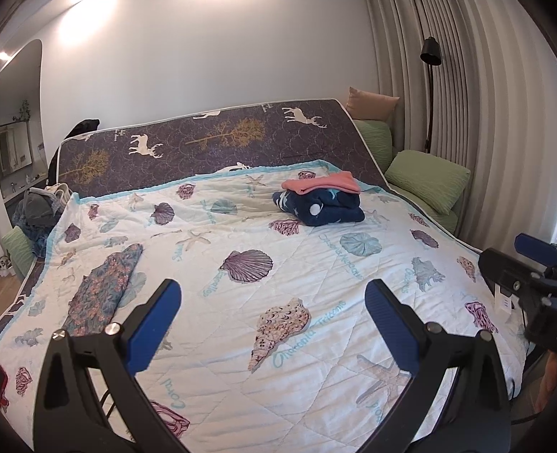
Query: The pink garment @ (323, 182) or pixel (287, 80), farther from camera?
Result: Pixel (287, 80)
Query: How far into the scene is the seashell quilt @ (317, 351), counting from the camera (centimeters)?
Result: 26.7cm
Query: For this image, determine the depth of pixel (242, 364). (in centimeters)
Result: 25.5cm
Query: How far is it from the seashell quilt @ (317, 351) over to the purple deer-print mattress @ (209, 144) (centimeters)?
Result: 111.2cm
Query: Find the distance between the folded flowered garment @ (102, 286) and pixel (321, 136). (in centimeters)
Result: 119.8cm
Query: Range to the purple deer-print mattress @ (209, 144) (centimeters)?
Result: 109.2cm
